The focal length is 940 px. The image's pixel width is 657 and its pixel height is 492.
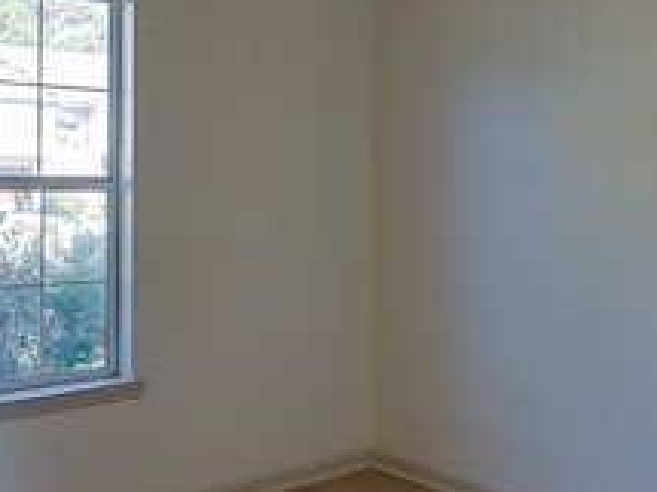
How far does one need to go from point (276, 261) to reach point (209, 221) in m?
0.40

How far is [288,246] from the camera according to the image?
13.5 feet

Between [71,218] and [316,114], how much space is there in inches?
49.1

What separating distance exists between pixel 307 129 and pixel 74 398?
5.12 feet

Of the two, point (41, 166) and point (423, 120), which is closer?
point (41, 166)

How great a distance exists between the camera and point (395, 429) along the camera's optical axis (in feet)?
14.3

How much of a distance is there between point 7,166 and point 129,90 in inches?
21.8

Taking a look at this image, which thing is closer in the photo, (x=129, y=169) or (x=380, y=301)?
(x=129, y=169)

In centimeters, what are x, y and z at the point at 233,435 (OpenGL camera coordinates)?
(-41, -80, -394)

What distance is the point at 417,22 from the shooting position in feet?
13.8

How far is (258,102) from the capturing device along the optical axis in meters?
3.97

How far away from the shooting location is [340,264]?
4351mm

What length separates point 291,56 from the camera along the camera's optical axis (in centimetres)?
409

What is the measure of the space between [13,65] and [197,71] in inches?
28.8

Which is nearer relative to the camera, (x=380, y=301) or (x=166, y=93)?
(x=166, y=93)

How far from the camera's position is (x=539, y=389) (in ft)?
12.4

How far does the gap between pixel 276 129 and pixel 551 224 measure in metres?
1.21

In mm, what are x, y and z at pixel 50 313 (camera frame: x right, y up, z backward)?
(-1039, -251, -3452)

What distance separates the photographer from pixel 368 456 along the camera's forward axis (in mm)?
4464

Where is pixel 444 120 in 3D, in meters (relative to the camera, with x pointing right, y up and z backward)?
(0.49, 0.54, -4.11)

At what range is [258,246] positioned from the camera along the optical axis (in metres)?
4.00
